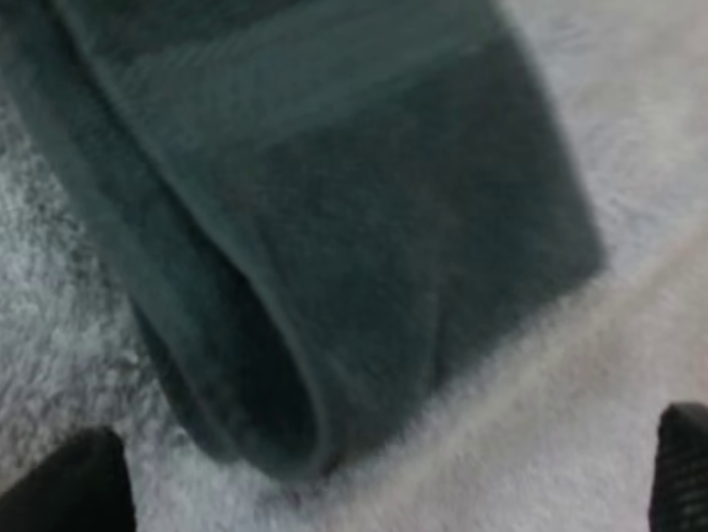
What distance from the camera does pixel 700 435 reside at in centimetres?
8.6

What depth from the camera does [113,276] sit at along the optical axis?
0.592ft

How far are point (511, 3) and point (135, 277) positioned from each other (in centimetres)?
15.5

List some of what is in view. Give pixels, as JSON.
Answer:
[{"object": "folded towel", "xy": [310, 177]}]

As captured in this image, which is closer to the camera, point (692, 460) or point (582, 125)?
point (692, 460)

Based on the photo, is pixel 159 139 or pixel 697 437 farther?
pixel 159 139

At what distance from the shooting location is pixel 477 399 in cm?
23.4

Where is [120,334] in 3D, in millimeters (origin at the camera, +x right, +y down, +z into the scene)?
(-47, 14, 178)

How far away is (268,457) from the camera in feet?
0.636

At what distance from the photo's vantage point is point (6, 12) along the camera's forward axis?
0.175 meters

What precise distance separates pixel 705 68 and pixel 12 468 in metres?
0.284

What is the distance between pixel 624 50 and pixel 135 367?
210mm

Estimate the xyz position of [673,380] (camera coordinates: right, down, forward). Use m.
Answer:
(0.103, 0.037, 0.287)

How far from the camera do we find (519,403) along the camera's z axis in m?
0.243

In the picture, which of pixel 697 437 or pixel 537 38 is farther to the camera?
pixel 537 38

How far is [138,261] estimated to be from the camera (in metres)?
0.184

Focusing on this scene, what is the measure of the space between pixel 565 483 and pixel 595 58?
0.458 ft

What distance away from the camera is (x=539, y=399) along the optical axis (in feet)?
0.814
